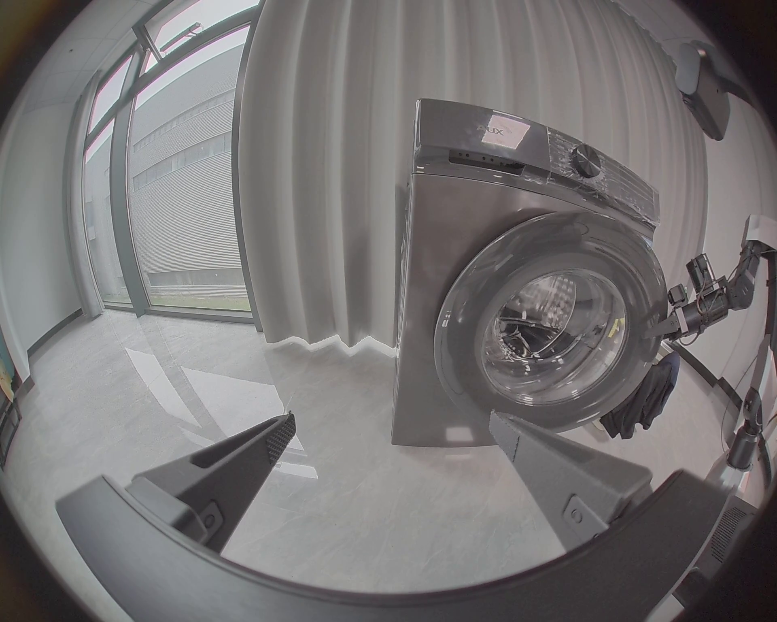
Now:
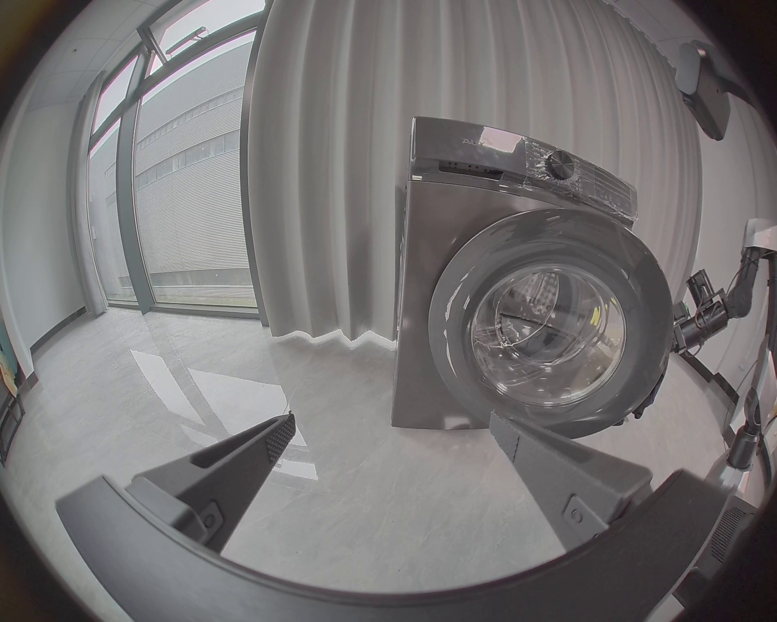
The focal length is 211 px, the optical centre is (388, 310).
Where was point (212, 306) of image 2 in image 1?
[207, 310]
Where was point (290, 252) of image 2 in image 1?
[284, 254]
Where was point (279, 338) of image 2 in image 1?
[274, 344]
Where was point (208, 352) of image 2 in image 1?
[201, 359]
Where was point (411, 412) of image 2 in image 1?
[413, 426]
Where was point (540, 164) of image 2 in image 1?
[565, 159]
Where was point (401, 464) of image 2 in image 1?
[401, 485]
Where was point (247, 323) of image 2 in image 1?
[241, 328]
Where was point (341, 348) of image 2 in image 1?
[339, 356]
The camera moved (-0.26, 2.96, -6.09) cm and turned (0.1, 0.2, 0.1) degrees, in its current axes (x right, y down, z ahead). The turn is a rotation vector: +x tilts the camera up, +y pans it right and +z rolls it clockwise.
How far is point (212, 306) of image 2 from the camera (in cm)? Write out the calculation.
Match in image 1: (207, 310)
Lens distortion: too large to triangulate
Depth by eye ≈ 128.9 cm
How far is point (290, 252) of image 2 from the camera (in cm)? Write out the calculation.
Match in image 1: (284, 254)
Lens distortion: too large to triangulate
Depth by eye ≈ 92.2 cm
